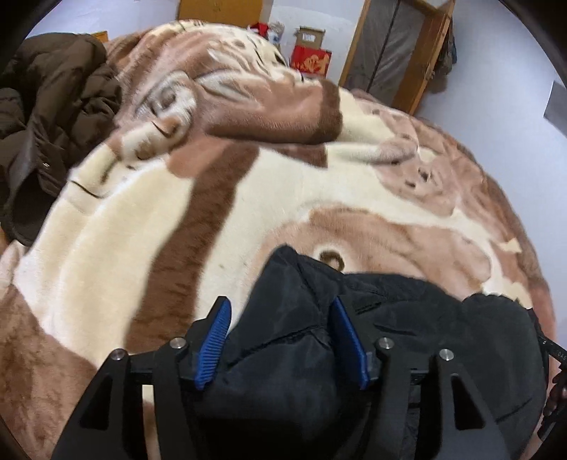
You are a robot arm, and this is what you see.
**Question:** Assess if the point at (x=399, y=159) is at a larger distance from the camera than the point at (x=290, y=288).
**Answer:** Yes

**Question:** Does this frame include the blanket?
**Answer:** Yes

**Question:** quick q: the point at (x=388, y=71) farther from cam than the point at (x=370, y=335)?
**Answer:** Yes

